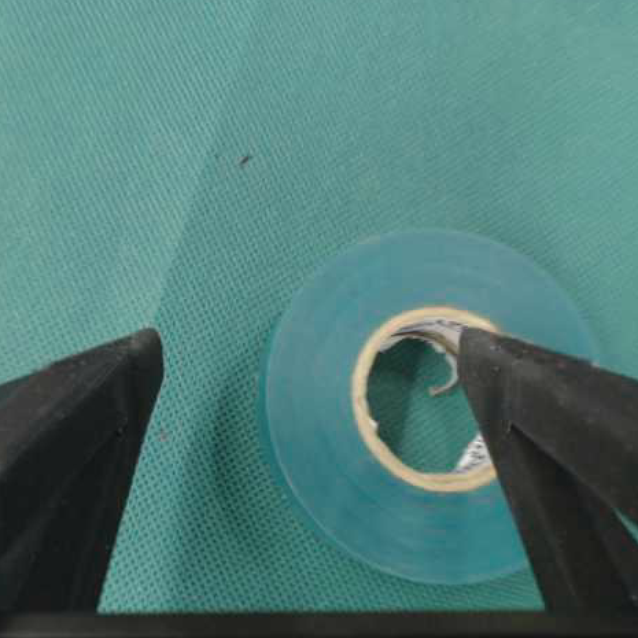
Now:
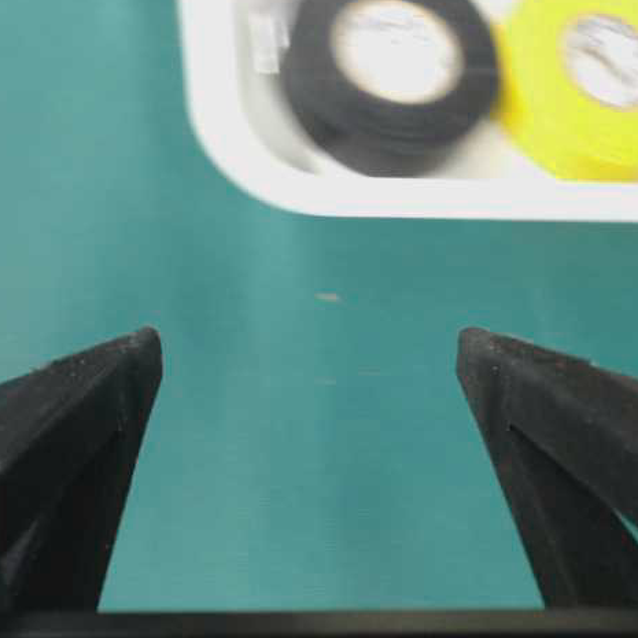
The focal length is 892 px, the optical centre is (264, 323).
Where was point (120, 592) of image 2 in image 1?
out of view
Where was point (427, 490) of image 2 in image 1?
out of view
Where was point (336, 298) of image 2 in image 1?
out of view
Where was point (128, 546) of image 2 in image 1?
out of view
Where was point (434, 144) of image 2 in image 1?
out of view
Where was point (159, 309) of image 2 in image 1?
out of view
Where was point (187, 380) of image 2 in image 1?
out of view
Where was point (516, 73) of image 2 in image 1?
out of view
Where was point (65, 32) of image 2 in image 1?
out of view
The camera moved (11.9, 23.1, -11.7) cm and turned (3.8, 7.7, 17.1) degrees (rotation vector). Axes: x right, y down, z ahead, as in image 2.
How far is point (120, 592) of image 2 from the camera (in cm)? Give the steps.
Same point in image 1: out of view, so can't triangulate
Depth ≈ 23.3 cm
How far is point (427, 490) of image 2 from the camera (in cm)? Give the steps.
Same point in image 1: out of view, so can't triangulate
Depth ≈ 25.7 cm
